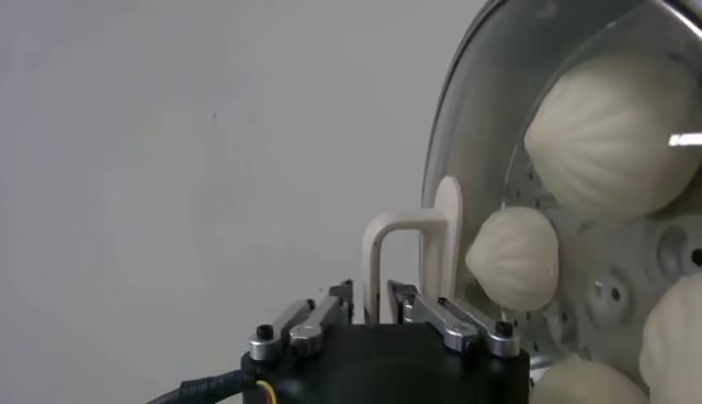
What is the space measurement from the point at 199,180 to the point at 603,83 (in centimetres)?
44.2

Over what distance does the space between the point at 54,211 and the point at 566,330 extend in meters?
0.591

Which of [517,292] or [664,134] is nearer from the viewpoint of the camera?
[664,134]

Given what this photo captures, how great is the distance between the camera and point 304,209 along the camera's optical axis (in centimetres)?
47.2

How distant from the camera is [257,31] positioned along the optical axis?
1.465 feet

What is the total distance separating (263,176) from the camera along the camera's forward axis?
46.7cm

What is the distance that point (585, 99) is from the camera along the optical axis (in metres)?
0.154

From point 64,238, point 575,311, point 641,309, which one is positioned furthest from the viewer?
point 64,238

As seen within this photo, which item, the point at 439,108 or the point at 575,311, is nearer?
the point at 575,311

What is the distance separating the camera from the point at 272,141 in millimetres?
462

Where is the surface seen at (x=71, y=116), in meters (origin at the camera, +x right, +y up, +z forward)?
(-0.364, 0.114, 0.458)

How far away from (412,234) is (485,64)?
0.276 meters

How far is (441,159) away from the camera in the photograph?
293 millimetres

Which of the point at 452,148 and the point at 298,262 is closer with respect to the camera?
the point at 452,148

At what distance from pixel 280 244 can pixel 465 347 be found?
0.356 metres

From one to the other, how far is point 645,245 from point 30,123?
641 millimetres

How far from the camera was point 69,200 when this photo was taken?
1.544 feet

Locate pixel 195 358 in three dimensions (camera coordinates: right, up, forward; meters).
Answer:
(-0.219, -0.211, 0.494)

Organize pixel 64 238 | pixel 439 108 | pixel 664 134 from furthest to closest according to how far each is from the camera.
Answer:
pixel 64 238 → pixel 439 108 → pixel 664 134

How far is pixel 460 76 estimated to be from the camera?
0.241m

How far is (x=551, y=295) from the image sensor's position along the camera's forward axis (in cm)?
23.9

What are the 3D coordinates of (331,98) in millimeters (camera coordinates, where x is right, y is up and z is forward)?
(-29, 136, 458)

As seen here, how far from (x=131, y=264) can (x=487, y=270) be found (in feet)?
1.496
